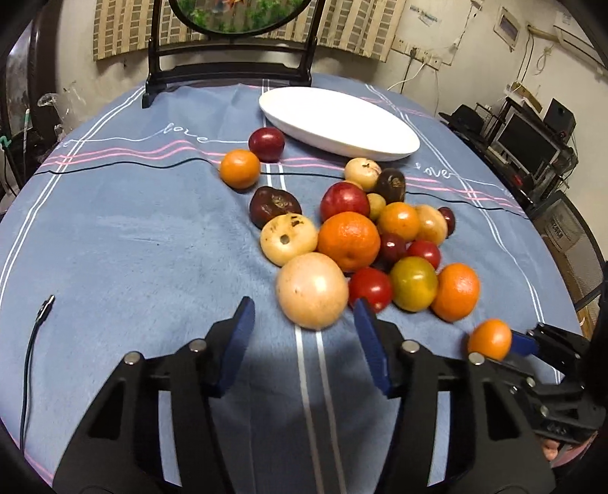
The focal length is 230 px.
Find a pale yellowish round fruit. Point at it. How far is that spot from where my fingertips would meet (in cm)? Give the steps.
Where the fingertips would meet: pixel (303, 301), depth ≈ 13.1 cm
Pale yellowish round fruit: pixel (311, 285), depth ≈ 12.5 cm
Forward = object depth - fingertip depth = 12.5 - 13.1 = -0.6 cm
Right of the fingertips ≈ 0.4 cm
Down from the fingertips ≈ -1.1 cm
Distance = √(forward² + right² + down²) = √((-0.6)² + 0.4² + (-1.1)²) = 1.3 cm
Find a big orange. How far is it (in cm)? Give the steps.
Location: (349, 239)
Edge pixels: (325, 220), (374, 259)
Size in pixels = √((374 - 325)² + (259 - 220)²) = 63 px
True size ≈ 4.3 cm
Distance from the camera = focal length × true size / size in pixels = 230 × 4.3 / 63 = 15.7 cm
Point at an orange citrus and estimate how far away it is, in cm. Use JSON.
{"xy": [490, 338], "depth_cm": 11.0}
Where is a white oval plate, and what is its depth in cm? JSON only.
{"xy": [336, 122], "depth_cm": 35.1}
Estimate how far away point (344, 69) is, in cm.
93.3
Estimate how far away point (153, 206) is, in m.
0.17
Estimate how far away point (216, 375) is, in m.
0.06
